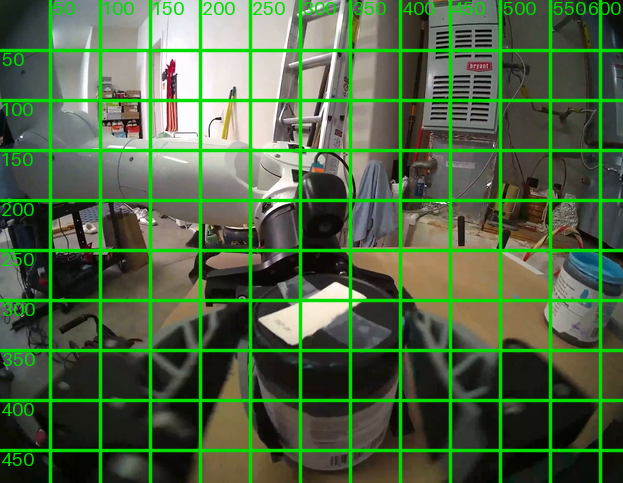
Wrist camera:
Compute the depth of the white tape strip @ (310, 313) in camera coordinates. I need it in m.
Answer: 0.10 m
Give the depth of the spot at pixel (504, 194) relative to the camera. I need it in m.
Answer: 1.21 m
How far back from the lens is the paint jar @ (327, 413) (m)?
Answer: 0.09 m
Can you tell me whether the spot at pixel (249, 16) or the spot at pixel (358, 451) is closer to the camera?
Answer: the spot at pixel (358, 451)
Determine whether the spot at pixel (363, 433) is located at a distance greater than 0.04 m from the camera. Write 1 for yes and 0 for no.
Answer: 1
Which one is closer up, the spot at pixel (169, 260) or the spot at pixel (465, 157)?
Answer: the spot at pixel (465, 157)
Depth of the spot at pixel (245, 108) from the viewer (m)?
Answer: 2.03 m
